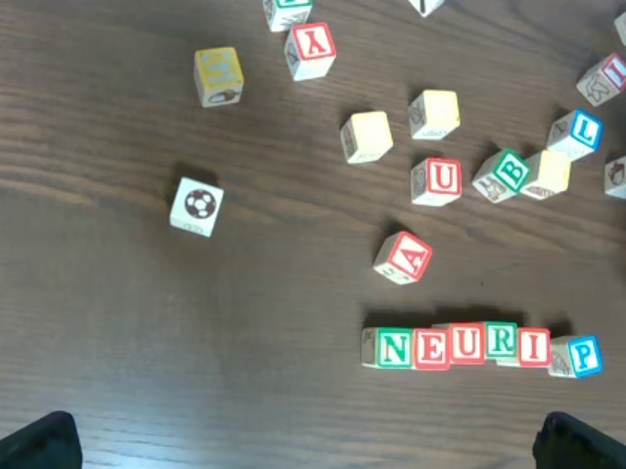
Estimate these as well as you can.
On a round trip from its current spot to the red-faced cube located at <438, 172> and back, does the gripper's return leg head left in the camera view?
yes

Assuming grippers parked at each side edge of the image and the closer one picks things up, will the right gripper pick up the red-faced cube located at <438, 172>?
yes

